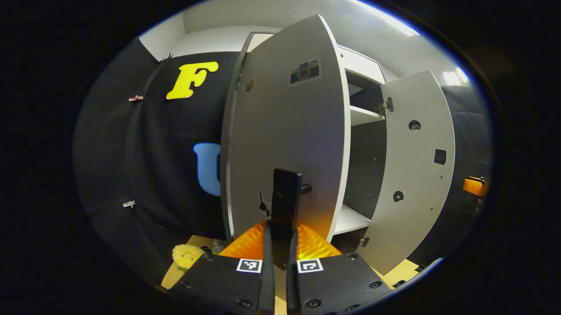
the surface at (x=303, y=206) distance to camera ... 139 millimeters
camera range gap the surface at (x=173, y=94) over the surface at (x=306, y=183) ... 399 millimeters
the surface at (x=238, y=176) camera depth ... 266 millimeters
depth of the surface at (x=357, y=143) ... 600 millimeters
farther of the surface at (x=174, y=187) and the surface at (x=255, y=211) ... the surface at (x=174, y=187)
